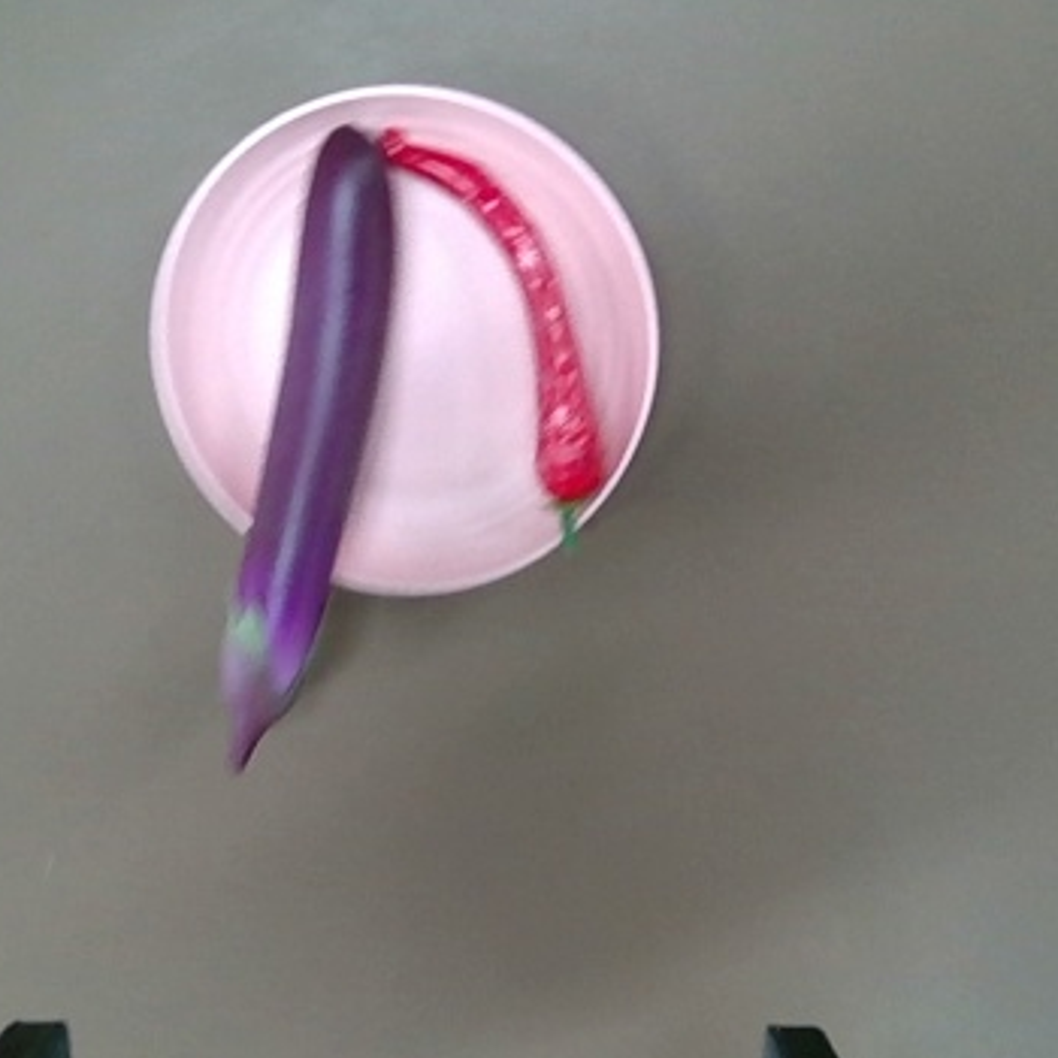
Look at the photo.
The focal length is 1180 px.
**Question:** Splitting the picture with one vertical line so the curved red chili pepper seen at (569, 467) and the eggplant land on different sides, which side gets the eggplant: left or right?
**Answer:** Left

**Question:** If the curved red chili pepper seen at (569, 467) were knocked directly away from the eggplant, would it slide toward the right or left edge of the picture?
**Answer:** Right

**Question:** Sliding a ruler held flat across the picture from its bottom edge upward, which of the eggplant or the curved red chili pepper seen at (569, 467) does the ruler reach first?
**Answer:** The curved red chili pepper

